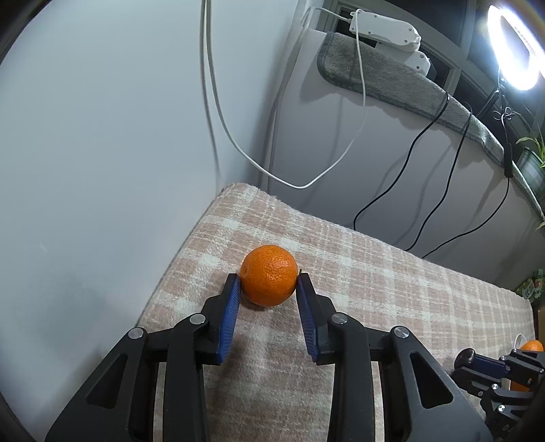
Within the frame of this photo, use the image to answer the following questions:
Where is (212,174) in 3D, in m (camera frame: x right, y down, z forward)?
(-0.047, -0.044, 0.169)

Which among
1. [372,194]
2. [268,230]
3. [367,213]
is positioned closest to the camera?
[268,230]

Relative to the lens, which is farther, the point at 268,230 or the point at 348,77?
the point at 348,77

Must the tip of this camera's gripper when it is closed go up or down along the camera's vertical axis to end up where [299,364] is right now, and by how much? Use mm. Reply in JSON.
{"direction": "down", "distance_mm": 50}

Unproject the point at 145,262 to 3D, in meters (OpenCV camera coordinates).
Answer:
(-0.069, 0.020, 0.101)

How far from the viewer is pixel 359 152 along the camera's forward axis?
1.036 feet

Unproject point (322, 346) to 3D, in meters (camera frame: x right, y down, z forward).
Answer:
(0.020, 0.045, 0.067)

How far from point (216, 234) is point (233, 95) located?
0.113 metres

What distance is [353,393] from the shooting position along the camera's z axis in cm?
4.2

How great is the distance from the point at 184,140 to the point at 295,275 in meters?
0.101

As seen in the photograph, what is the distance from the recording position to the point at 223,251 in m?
0.153

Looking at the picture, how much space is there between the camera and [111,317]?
74 millimetres

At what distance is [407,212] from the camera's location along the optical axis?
362 millimetres

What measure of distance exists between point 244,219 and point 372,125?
0.261 meters

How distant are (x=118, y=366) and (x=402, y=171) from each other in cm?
41.6

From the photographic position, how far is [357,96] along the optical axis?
25.1 centimetres

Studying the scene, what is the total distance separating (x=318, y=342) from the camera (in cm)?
6.9

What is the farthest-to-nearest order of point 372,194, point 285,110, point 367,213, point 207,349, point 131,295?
1. point 367,213
2. point 372,194
3. point 285,110
4. point 131,295
5. point 207,349

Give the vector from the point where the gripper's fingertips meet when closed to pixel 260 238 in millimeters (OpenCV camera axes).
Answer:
(-6, -25, 39)

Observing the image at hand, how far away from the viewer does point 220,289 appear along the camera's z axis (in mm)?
132

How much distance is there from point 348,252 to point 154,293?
6.32 inches

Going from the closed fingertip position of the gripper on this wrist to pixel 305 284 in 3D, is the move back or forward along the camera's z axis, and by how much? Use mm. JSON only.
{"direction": "back", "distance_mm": 22}

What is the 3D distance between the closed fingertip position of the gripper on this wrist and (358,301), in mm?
77

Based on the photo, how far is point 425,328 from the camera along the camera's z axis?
0.134 meters

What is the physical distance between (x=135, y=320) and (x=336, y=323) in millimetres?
110

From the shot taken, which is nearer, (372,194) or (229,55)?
(229,55)

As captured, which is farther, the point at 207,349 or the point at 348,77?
the point at 348,77
